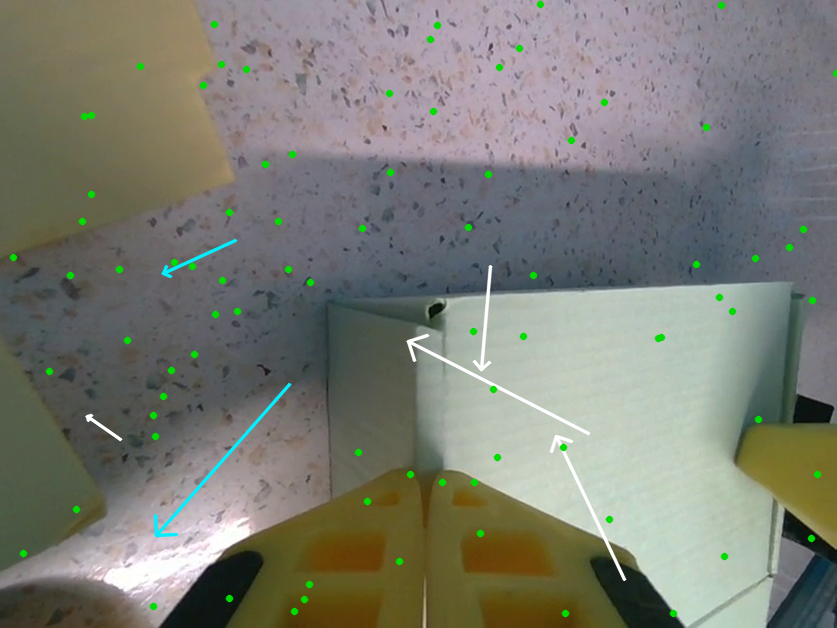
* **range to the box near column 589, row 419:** 11.6 cm
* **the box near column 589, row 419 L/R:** Right
